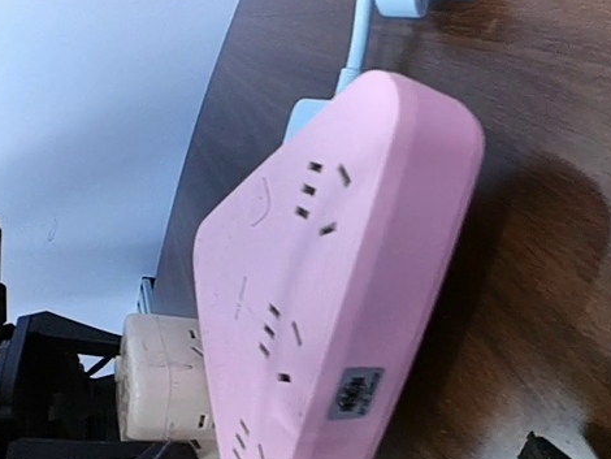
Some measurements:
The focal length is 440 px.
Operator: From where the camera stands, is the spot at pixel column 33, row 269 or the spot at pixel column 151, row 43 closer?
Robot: The spot at pixel column 151, row 43.
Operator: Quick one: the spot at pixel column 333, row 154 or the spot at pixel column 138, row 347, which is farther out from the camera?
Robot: The spot at pixel column 138, row 347.
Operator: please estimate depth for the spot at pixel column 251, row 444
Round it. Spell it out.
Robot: Twelve centimetres.
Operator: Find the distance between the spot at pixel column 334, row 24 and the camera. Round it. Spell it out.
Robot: Twenty-four centimetres.
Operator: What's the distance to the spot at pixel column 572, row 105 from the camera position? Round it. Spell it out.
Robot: Eleven centimetres.
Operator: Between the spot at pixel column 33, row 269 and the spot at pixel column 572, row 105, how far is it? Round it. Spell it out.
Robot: Sixty-one centimetres.
